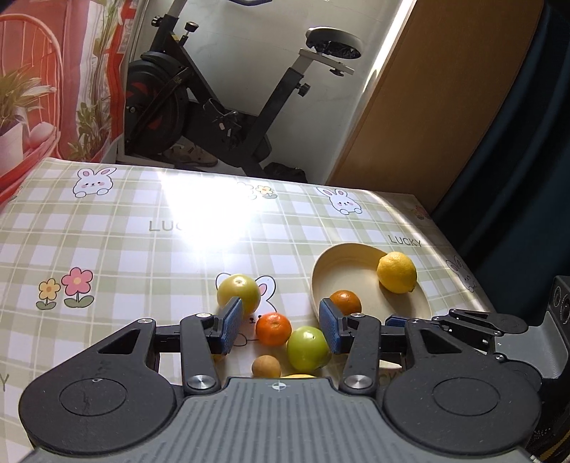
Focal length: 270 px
Depth ordering question: point (381,280) in front of point (293,47) relative to the camera?
Answer:
yes
Please tell me the depth of point (145,241) as seen from the camera.
Answer:
Its depth is about 12 in.
Let me know the depth of point (102,149).
Answer:
About 30 in.
Estimate the camera's range to point (471,142).
Answer:
Roughly 20 in.
whats closer to the camera point (276,140) or point (434,165)
Answer:
Point (434,165) is nearer.
I'd like to know the distance between point (102,149) and point (381,280).
Answer:
roughly 38 in
